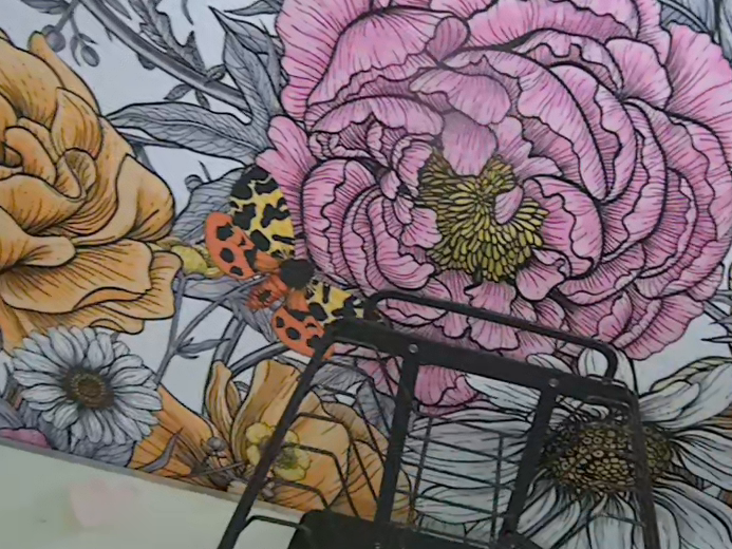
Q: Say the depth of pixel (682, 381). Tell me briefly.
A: Approximately 519 millimetres.
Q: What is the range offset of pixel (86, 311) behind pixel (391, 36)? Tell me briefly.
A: Something like 169 millimetres.
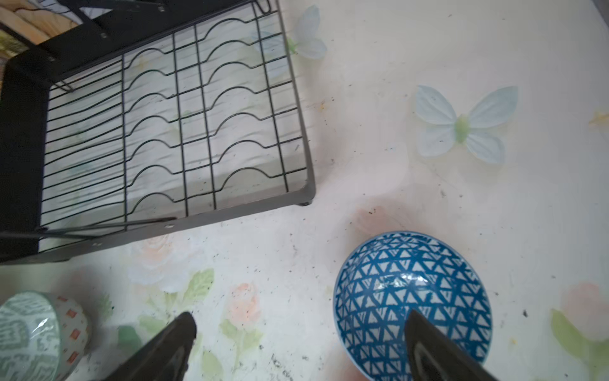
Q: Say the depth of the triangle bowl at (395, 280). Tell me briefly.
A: Approximately 217 millimetres.
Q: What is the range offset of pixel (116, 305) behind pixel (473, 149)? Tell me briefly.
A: Something like 53 millimetres.
